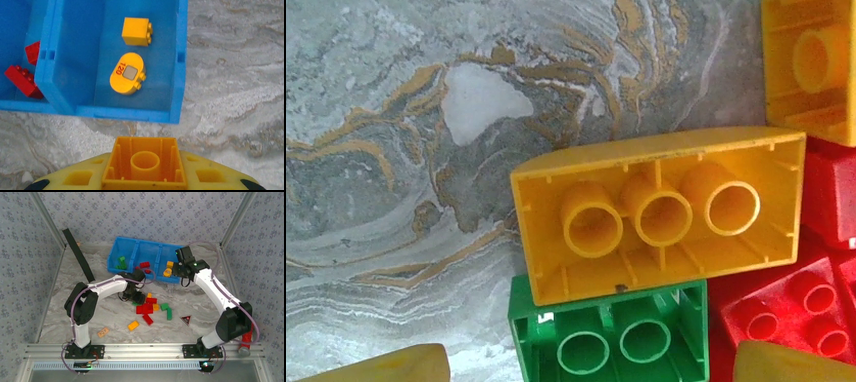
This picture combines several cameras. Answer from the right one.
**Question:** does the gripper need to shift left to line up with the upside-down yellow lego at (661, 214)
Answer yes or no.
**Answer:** No

